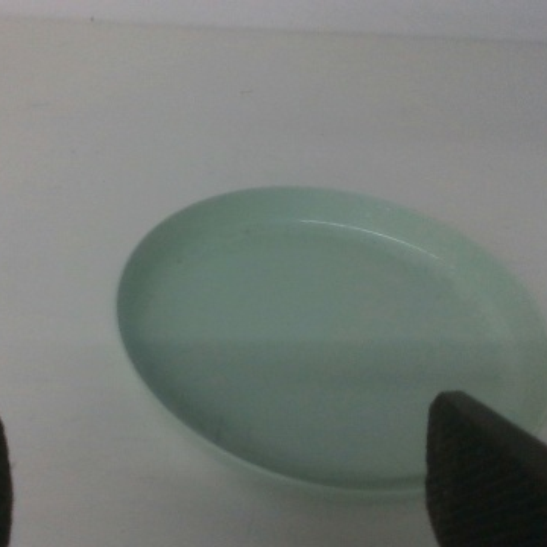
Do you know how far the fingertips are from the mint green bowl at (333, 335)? About 7.5 inches.
